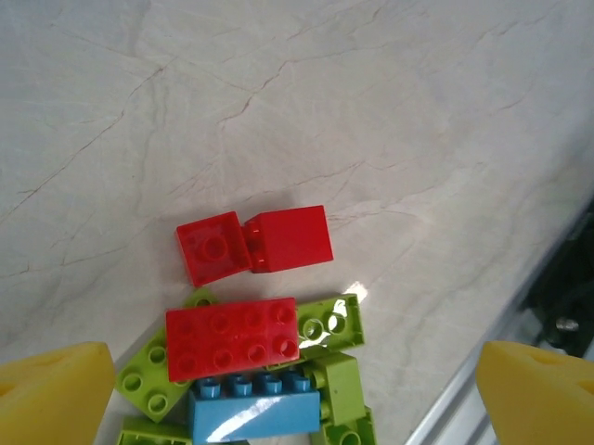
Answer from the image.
Along the approach axis only, how far from the fingertips to the loose legos seen at 232,340?
A) 12.1 centimetres
B) 6.3 centimetres
B
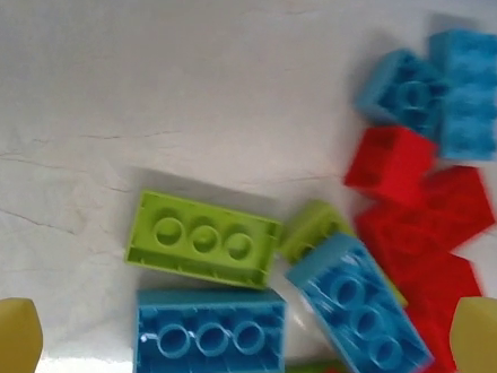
Along the approach axis only, how far from the fingertips to the lime brick seen at 205,241?
A) 15.4 centimetres
B) 5.4 centimetres
C) 9.1 centimetres
D) 26.2 centimetres
C
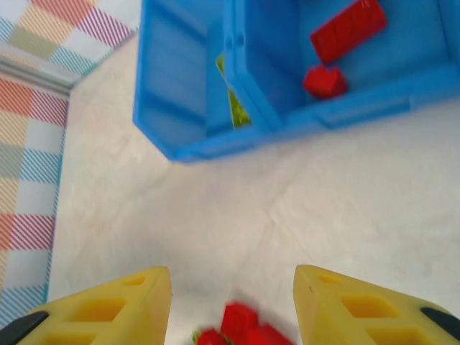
Along the approach axis only, how far from the fingertips to the bin seen at 172,108?
A) 52.5 centimetres
B) 29.5 centimetres
C) 93.2 centimetres
D) 16.6 centimetres
B
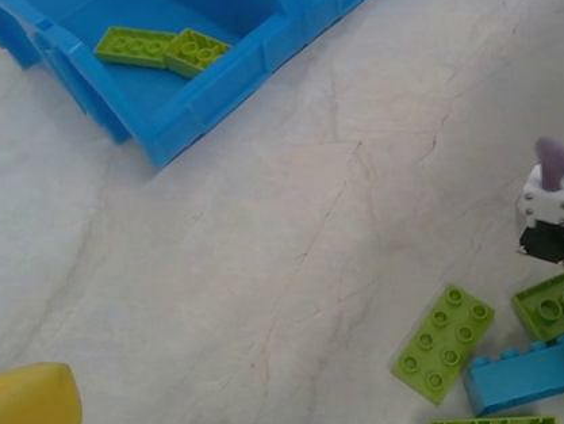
Along the approach axis only, how far from the fingertips to the blue lego?
A) 7.3 centimetres
B) 13.0 centimetres
B
